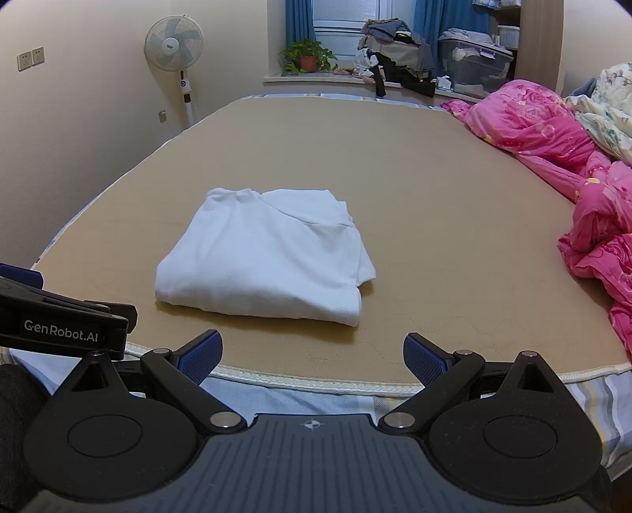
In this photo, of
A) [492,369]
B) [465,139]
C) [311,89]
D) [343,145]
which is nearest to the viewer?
[492,369]

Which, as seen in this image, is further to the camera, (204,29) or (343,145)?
(204,29)

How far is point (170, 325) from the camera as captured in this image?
340 mm

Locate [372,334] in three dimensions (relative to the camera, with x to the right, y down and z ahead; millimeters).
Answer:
(66, 82, 343)

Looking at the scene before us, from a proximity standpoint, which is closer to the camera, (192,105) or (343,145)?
(343,145)

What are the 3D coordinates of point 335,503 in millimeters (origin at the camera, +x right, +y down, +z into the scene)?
(3, 38, 36)

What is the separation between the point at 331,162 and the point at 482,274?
467mm

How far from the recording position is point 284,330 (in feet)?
1.136

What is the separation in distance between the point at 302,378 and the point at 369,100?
1.605 m

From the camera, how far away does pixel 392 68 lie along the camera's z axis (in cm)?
182.4

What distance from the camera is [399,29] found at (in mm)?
1746

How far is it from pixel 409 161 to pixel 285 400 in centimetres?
69.7

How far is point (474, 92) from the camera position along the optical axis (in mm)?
1755

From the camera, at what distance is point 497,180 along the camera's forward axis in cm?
72.5

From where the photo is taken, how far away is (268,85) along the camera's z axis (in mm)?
1944

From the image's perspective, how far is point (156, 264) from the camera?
42.5 cm

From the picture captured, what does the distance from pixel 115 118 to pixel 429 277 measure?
2010 millimetres
